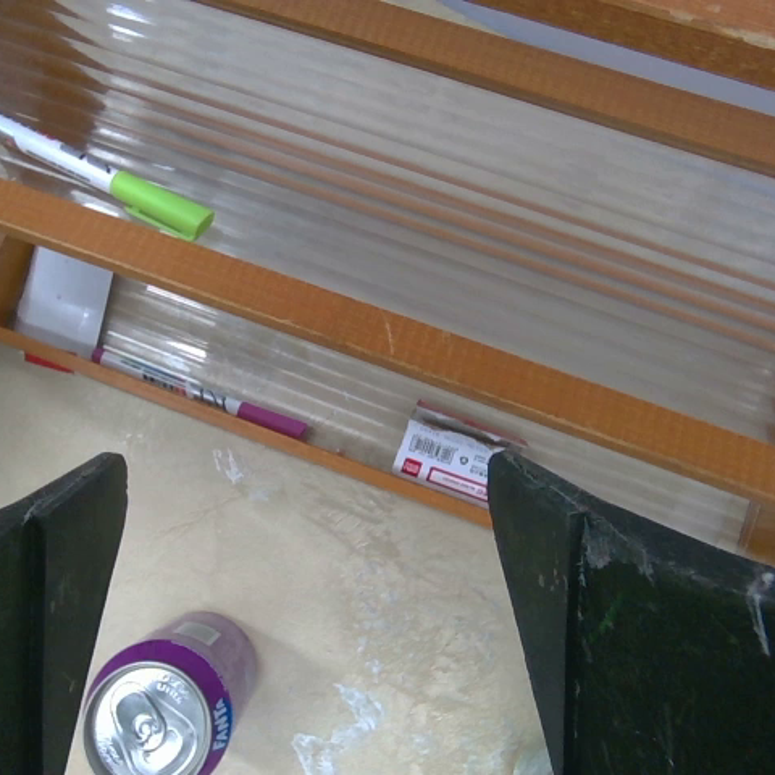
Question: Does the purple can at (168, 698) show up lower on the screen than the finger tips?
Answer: Yes.

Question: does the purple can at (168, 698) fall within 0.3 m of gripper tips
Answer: yes

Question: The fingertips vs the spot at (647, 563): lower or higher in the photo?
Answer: The fingertips are higher in the photo.

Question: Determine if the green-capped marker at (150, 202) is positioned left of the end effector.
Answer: yes

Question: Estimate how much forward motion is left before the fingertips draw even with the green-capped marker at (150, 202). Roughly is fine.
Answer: I'd say 0.13 m.

